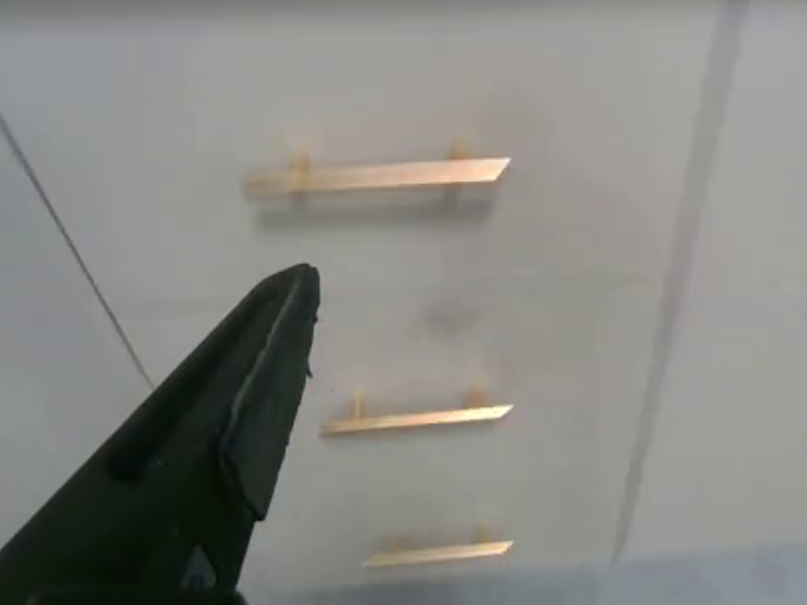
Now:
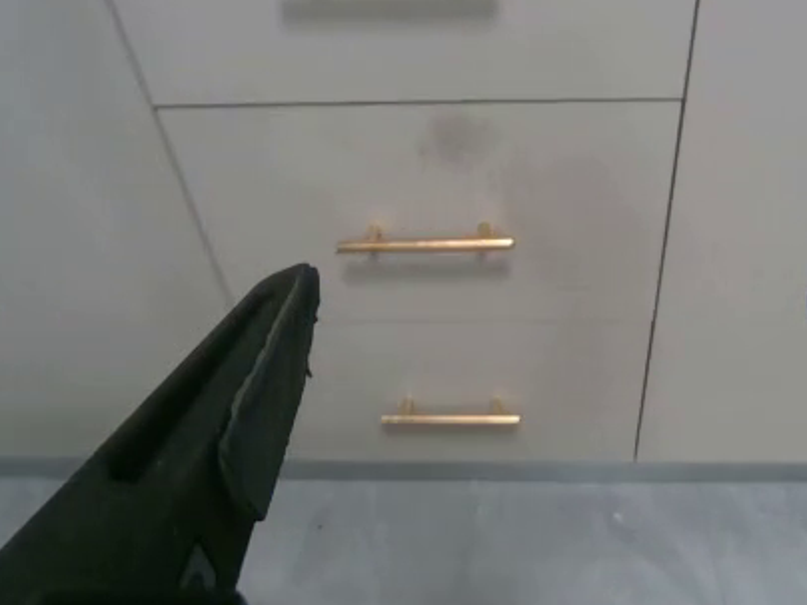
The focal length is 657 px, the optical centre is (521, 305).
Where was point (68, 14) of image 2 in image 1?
[51, 288]
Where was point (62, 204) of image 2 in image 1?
[29, 444]
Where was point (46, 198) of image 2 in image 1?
[11, 441]
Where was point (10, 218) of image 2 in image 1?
out of view
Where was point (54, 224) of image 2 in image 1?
[18, 461]
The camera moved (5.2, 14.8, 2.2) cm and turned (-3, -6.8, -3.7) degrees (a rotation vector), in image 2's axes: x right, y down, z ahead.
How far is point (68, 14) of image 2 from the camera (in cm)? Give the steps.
Match in image 1: (51, 288)
Lens distortion: small
With the camera's turn undone = (51, 288) rotated by (3, 6.8, 3.7) degrees = (162, 230)
Parallax in y = 230 - 14 = 216 px
Pixels from centre = 230 - 305 = -75 px
Depth = (focal length * move down - pixels from centre * move ahead) / parallax = (657 * 14.8 - (-75) * 2.2) / 216 = (9723.6 - (-165)) / 216 = 9888.6 / 216 = 45.8 cm
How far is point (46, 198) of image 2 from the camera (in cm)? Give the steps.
Match in image 1: (11, 441)
Lens distortion: small
With the camera's turn undone = (11, 441) rotated by (3, 6.8, 3.7) degrees = (123, 368)
Parallax in y = 368 - 198 = 170 px
Pixels from centre = 368 - 305 = 63 px
Depth = (focal length * move down - pixels from centre * move ahead) / parallax = (657 * 14.8 - 63 * 2.2) / 170 = (9723.6 - 138.6) / 170 = 9585 / 170 = 56.4 cm
